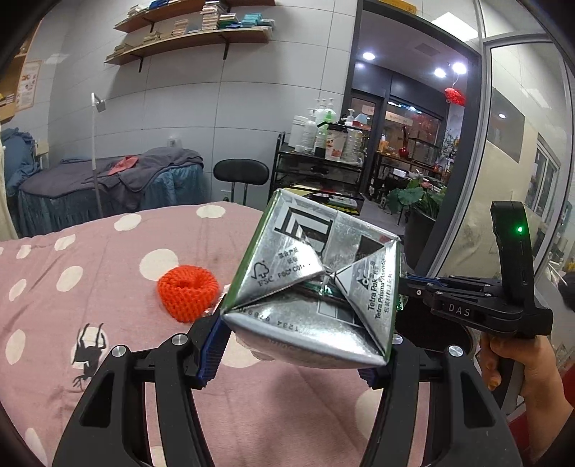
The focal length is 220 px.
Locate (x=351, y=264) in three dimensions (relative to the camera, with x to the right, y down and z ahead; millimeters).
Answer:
(26, 10, 88)

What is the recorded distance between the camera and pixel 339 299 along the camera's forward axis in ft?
0.257

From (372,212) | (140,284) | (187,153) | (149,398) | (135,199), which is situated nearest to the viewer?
(149,398)

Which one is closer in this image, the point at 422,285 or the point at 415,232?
the point at 422,285

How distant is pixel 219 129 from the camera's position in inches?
46.72

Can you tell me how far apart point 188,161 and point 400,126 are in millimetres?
4313

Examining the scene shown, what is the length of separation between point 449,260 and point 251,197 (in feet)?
5.211

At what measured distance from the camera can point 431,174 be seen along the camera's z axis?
3614 mm

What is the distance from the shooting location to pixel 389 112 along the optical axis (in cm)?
356.3

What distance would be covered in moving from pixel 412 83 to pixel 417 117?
2.474 feet

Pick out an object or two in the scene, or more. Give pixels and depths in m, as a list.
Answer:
- pink dotted table (108, 259): 0.299 m
- green drink carton (316, 284): 0.081 m

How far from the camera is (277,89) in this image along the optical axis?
1056 millimetres

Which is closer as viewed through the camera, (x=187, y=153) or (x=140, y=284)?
(x=140, y=284)

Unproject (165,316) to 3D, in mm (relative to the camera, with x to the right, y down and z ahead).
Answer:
(-168, 103, 256)

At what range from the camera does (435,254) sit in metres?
1.480

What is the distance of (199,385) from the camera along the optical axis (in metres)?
0.061

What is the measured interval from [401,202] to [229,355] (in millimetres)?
2130

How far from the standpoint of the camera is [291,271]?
82 mm
